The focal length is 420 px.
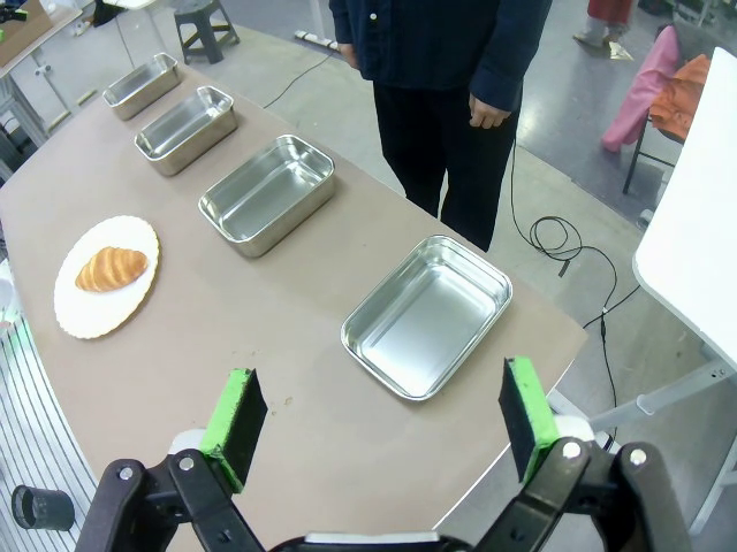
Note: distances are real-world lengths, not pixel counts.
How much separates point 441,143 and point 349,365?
701 millimetres

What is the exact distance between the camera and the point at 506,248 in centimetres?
159.9

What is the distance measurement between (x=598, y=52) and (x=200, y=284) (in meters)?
2.962

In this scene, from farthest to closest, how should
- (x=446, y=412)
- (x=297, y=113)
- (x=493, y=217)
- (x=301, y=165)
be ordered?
(x=297, y=113)
(x=493, y=217)
(x=301, y=165)
(x=446, y=412)

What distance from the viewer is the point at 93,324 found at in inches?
21.38

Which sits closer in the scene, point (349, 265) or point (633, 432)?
point (349, 265)

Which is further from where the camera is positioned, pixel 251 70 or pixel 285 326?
pixel 251 70

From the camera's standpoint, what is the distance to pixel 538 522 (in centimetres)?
7.0

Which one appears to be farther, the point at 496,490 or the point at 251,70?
the point at 251,70

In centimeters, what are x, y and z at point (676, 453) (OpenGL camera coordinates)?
(114.3, -60.0, -113.5)

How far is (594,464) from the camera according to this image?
8.5cm

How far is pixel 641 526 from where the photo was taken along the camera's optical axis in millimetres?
63

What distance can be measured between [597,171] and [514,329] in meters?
1.628

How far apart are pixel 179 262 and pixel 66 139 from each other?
59.0cm

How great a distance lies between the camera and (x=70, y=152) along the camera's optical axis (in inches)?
30.04

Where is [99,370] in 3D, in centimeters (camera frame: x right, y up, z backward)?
(-37.9, -11.8, -51.8)

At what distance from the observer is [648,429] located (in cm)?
121.3

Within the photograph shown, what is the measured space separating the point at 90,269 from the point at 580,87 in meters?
2.525

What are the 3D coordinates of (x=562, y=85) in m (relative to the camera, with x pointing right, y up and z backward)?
(1.169, 1.188, -2.063)

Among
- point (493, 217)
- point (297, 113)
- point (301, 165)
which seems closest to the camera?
point (301, 165)

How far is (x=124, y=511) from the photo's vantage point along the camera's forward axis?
75mm

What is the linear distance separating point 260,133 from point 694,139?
0.874 metres

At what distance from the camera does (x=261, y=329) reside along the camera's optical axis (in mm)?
525
